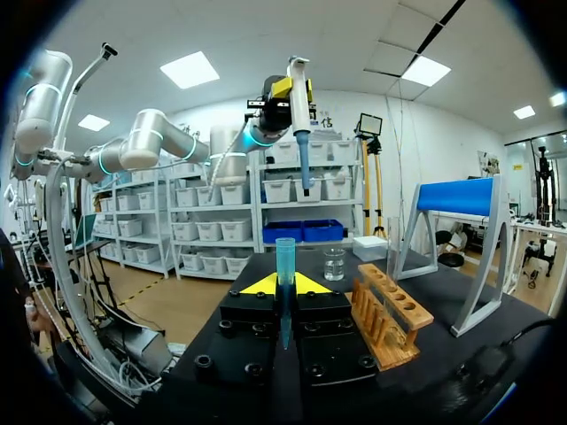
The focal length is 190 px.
Relative to the camera, the upright blue tube at pixel <283, 262> sits at a depth of 10.3 cm.
The camera's distance to the point at <339, 266> comes out to 50.2 cm.
Measured from the camera, the point at <138, 166> is 43.5 cm away.
From where the picture was taken, the point at <322, 126> is about 243.1 cm away.
When the point at <441, 145> and the point at <410, 306> are compared by camera distance, the farther is the point at <441, 145>.
In the real scene, the point at <138, 166> and the upright blue tube at pixel <283, 262> are separated by 58.7 cm, point to point.
As far as I can tell, the point at <316, 185> is 186.8 cm from the camera.
The point at <213, 146> appears at a camera distance of 45.1 cm.
